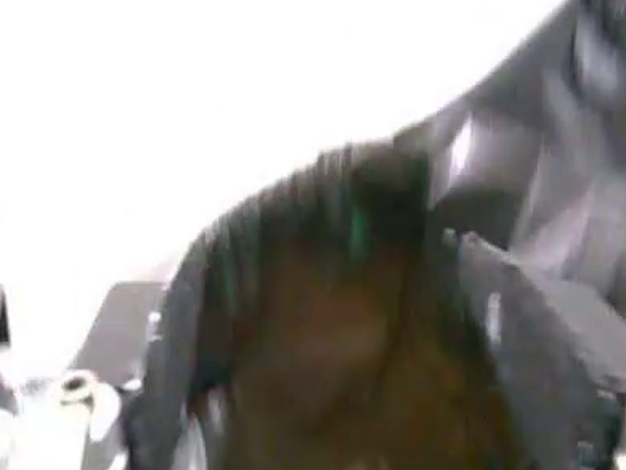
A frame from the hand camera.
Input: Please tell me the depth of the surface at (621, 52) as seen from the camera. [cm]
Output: 37.5 cm.
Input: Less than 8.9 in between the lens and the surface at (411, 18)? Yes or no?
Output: No.
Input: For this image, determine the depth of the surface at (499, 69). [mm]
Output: 410 mm.
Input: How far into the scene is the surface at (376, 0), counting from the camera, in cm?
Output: 46.4 cm.
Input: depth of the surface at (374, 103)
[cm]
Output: 48.2 cm.
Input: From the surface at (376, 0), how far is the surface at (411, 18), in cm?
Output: 3.4 cm.
